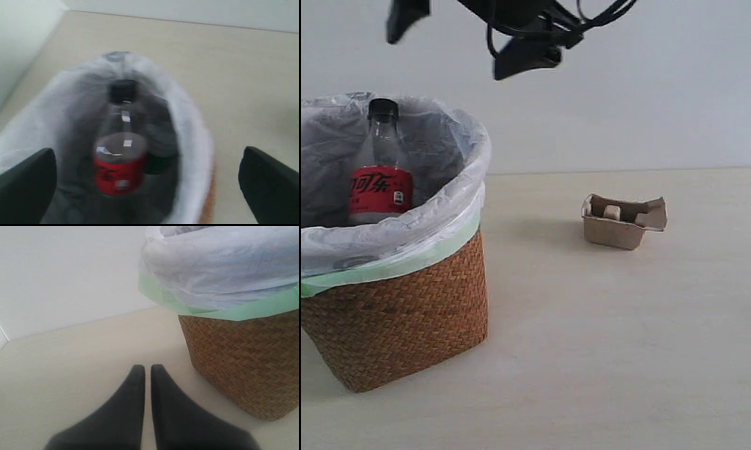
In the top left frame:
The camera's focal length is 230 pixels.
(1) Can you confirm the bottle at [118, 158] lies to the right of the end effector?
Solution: no
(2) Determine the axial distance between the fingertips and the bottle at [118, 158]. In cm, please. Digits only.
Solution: 12.1
